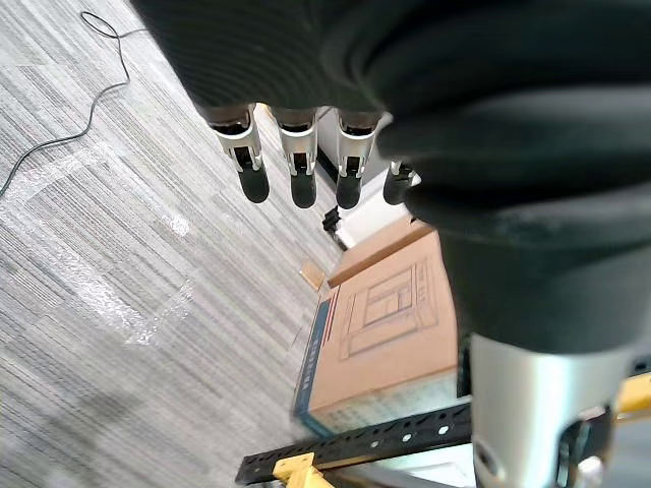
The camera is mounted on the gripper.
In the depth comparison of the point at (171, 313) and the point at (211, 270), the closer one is the point at (171, 313).
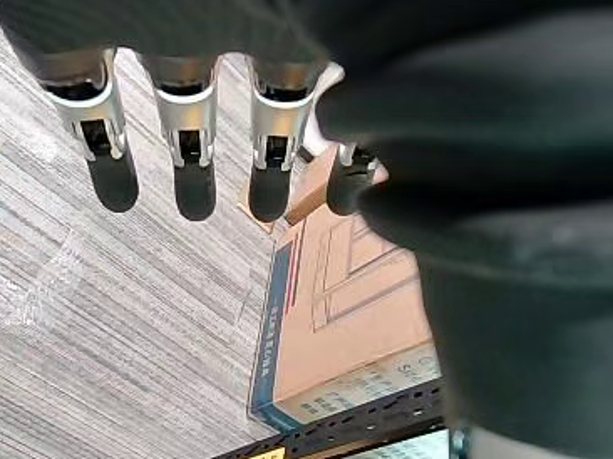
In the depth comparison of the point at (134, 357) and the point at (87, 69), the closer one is the point at (87, 69).
